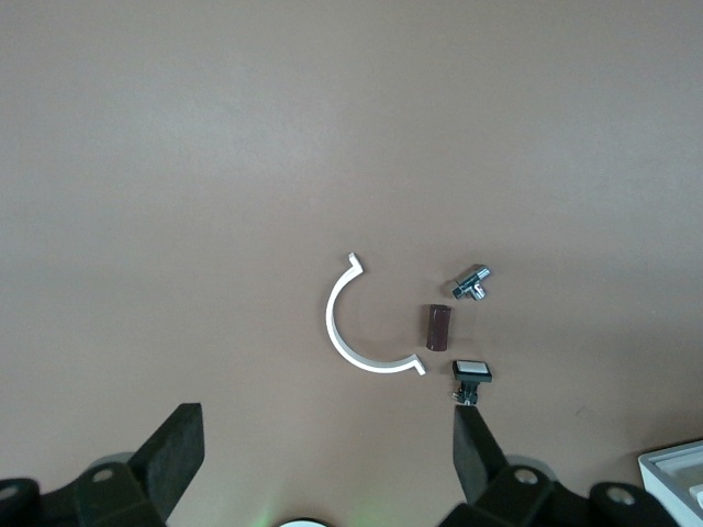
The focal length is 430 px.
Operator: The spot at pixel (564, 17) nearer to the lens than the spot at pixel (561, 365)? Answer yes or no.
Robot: yes
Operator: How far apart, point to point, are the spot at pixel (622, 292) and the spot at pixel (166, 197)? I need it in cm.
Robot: 65.5
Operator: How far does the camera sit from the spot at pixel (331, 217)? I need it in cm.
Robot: 59.3
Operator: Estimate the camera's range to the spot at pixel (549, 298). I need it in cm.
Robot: 59.7
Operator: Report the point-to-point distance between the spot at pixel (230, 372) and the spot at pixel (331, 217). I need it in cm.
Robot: 28.2
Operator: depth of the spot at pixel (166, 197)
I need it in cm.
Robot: 59.9
